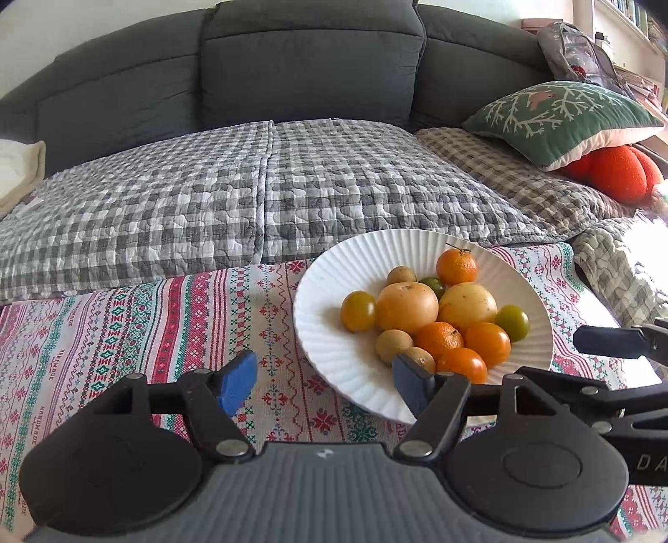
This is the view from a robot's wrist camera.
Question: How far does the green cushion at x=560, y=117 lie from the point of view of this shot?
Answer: Around 35.8 centimeters

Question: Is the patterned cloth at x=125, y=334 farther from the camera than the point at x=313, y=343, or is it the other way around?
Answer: The patterned cloth at x=125, y=334

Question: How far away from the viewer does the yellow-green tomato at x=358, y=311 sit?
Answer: Around 22.8 centimeters

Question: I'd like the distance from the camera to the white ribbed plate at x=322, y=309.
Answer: Around 24.1 centimeters

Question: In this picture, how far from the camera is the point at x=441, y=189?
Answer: Around 35.7 centimeters

